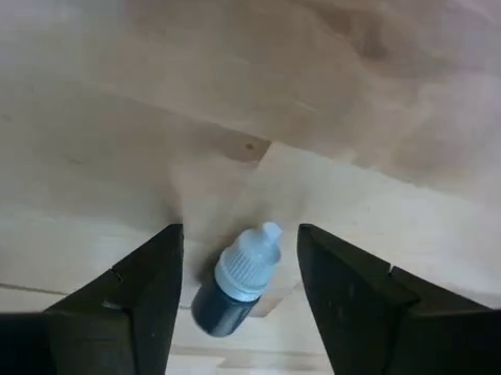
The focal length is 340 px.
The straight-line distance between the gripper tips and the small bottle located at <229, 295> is 2 cm.
